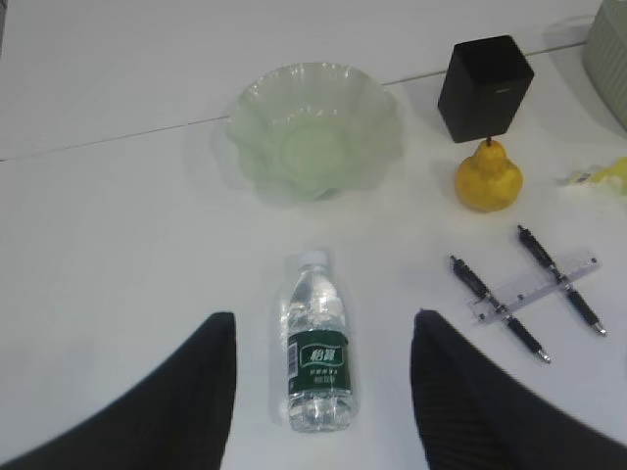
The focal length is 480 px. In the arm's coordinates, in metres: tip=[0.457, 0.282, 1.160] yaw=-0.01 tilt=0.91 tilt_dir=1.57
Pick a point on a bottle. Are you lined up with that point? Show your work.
Bottle: at (318, 379)
Where the gripper would land if lowered vertically: (318, 468)
Offset right in the picture ≈ -0.001 m
Offset up in the picture ≈ 0.068 m
Picture right, in the arm's axes = (cos(yaw), sin(yaw)) = (cos(-0.01), sin(-0.01)) = (1.000, -0.010)
Picture up, in the arm's axes = (-sin(yaw), cos(yaw)) = (0.010, 1.000)
Move = offset right × picture right + offset up × picture up = -0.001 × (1.000, -0.010) + 0.068 × (0.010, 1.000) = (0.000, 0.068) m
New position = tip + move = (0.457, 0.282) + (0.000, 0.068) = (0.457, 0.350) m
Distance to move = √(0.000² + 0.068²) = 0.068 m
Lined up (within 0.02 m)? 0.068 ≥ 0.02, so no
